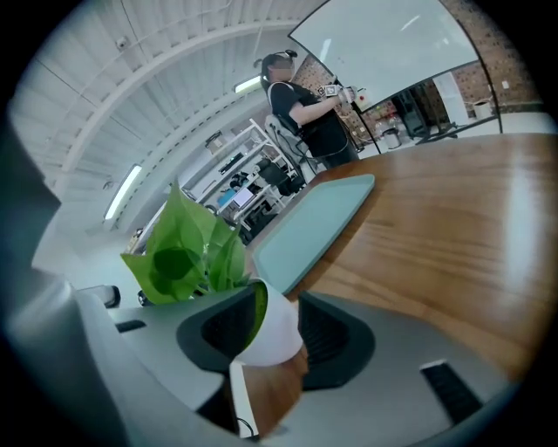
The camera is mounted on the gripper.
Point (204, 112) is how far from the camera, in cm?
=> 215.3 centimeters, roughly.
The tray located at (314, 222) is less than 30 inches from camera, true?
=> yes
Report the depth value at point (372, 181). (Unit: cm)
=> It's about 24.9 centimeters away.
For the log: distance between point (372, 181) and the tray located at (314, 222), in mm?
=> approx 168 millimeters
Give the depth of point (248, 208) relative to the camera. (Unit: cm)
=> I'd say 211.6 centimeters.
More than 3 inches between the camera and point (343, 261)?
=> yes
